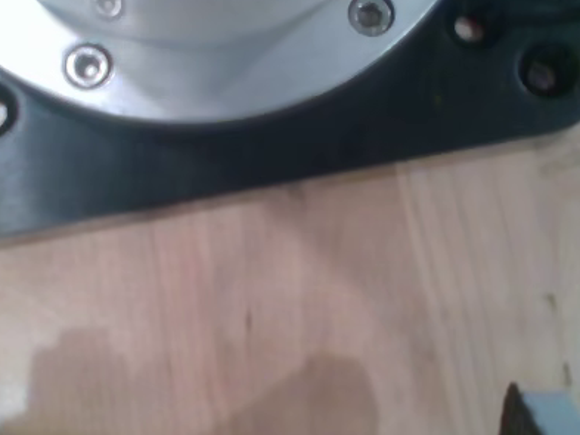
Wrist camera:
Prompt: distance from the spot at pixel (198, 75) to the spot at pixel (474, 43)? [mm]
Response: ~56 millimetres

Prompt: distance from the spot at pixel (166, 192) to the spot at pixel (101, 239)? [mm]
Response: ~16 millimetres

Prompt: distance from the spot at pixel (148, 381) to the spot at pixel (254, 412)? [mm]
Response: ~21 millimetres

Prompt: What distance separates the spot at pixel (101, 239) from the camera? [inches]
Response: ~6.9 inches

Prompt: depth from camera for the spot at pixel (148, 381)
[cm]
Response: ~17.3 centimetres

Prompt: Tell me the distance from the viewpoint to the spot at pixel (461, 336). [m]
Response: ~0.176 metres

